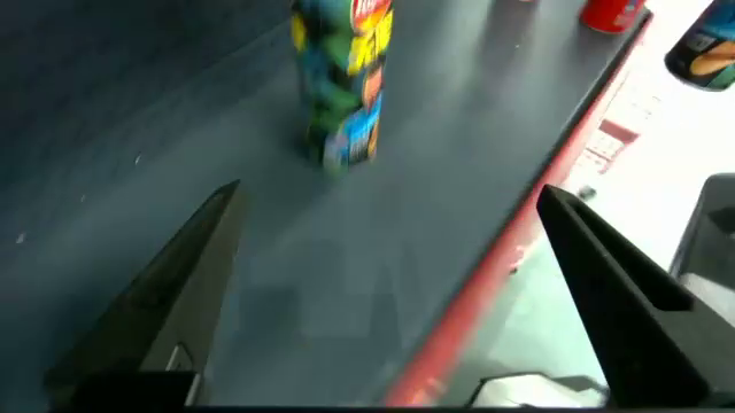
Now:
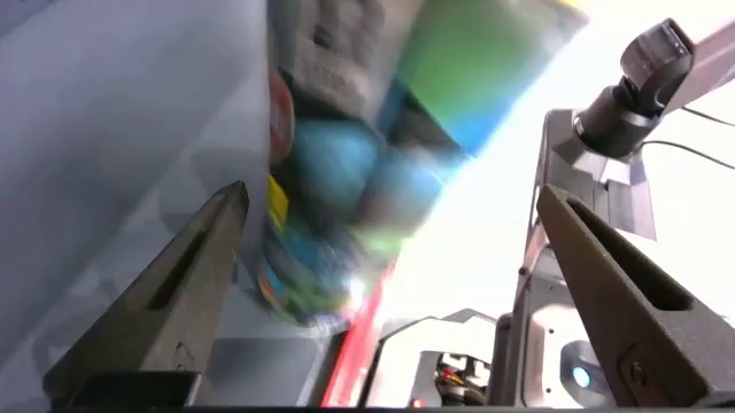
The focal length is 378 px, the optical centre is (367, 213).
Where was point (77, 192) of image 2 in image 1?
[306, 168]
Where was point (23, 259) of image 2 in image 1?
[273, 200]
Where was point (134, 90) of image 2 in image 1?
hidden
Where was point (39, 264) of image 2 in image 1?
[281, 205]
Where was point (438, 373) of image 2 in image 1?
out of view
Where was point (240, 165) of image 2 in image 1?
[406, 169]
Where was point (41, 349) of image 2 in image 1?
[275, 252]
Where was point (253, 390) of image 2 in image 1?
[388, 314]
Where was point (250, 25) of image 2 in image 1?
[430, 74]
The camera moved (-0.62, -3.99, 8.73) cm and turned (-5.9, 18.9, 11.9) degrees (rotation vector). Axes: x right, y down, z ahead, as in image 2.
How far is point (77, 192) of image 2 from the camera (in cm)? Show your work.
Same point in image 1: (306, 168)
Lens distortion: small
Without the rotation = (306, 168) rotated by (5.9, -18.9, -11.9) degrees = (150, 150)
Disparity in x = 150 − 77 = 73 px
Pixels from centre = 150 − 367 = -217 px
Depth = (focal length × move right − pixels from centre × move ahead) ÷ disparity = (378 × (-0.62) − (-217) × 8.73) ÷ 73 = (-234.36 − (-1894.41)) ÷ 73 = 1660.05 ÷ 73 = 22.7 cm
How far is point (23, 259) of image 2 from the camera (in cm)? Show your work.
Same point in image 1: (273, 200)
Lens distortion: small
Without the rotation = (273, 200) rotated by (5.9, -18.9, -11.9) degrees = (117, 193)
Disparity in x = 117 − 23 = 94 px
Pixels from centre = 117 − 367 = -250 px
Depth = (focal length × move right − pixels from centre × move ahead) ÷ disparity = (378 × (-0.62) − (-250) × 8.73) ÷ 94 = (-234.36 − (-2182.5)) ÷ 94 = 1948.14 ÷ 94 = 20.7 cm
